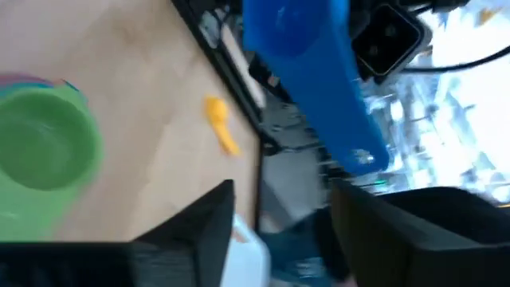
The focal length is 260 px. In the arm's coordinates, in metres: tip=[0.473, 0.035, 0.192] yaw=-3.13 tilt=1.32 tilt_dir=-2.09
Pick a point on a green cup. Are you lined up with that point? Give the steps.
Green cup: at (50, 138)
Where the gripper would land if lowered straight down: (22, 246)
Gap right in the picture ≈ -0.037 m, ignoring height (the point only appears right of the landing spot because of the viewpoint)
Gap up in the picture ≈ 0.051 m
Picture right, in the arm's axes = (cos(yaw), sin(yaw)) = (cos(-3.13), sin(-3.13)) = (-1.000, -0.012)
Picture up, in the arm's axes = (-sin(yaw), cos(yaw)) = (0.012, -1.000)
Move = gap right × picture right + gap up × picture up = -0.037 × (-1.000, -0.012) + 0.051 × (0.012, -1.000) = (0.038, -0.051) m
Goal = tip + move = (0.473, 0.035) + (0.038, -0.051) = (0.511, -0.016) m
Distance to move = √(0.038² + (-0.051)²) = 0.064 m
Lined up (within 0.02 m)? 0.064 ≥ 0.02, so no
